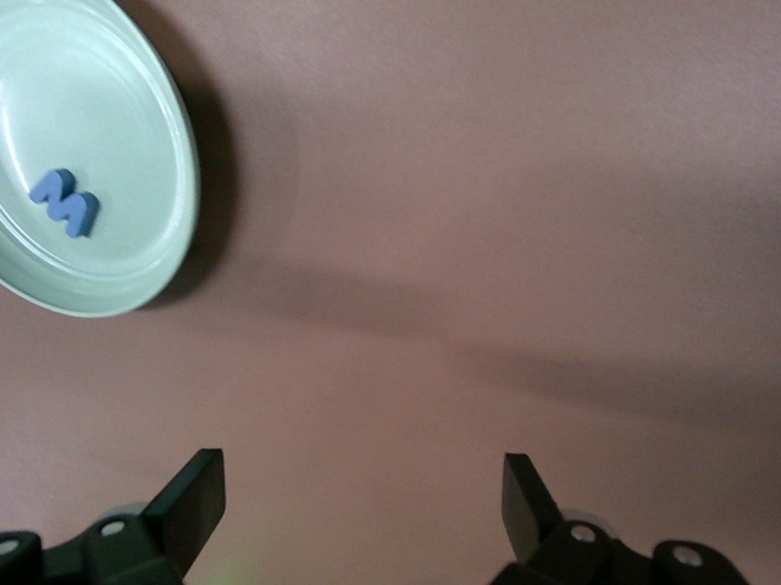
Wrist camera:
Suppose the arm on whichever side of the frame is closer handles the blue zigzag letter. Is that the right-side arm?
Answer: no
From the camera's point of view, which way should the gripper move to reach the blue zigzag letter, left or right?
Answer: left
